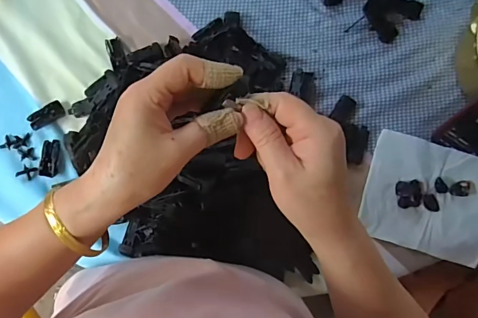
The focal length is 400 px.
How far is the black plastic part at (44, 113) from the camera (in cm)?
51.5
